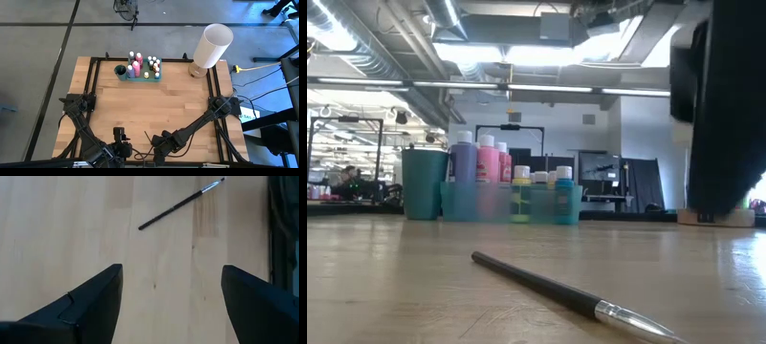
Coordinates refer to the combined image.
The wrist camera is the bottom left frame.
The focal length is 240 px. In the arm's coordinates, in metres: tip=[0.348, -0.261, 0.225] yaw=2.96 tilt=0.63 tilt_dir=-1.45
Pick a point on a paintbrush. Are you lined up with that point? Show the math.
Paintbrush: at (181, 204)
Spot straight below the gripper: (194, 288)
Gap right in the picture ~ -0.013 m
Gap up in the picture ~ 0.118 m
Picture right, in the arm's axes = (cos(yaw), sin(yaw)) = (cos(2.96), sin(2.96)) = (-0.984, 0.181)
Picture up, in the arm's axes = (-sin(yaw), cos(yaw)) = (-0.181, -0.984)
Move = gap right * picture right + gap up * picture up = -0.013 * (-0.984, 0.181) + 0.118 * (-0.181, -0.984) = (-0.009, -0.118) m
Goal = tip + move = (0.348, -0.261) + (-0.009, -0.118) = (0.339, -0.379) m
Length of the move = sqrt((-0.009)**2 + (-0.118)**2) = 0.118 m
Lined up (within 0.02 m)? 0.118 >= 0.02, so no
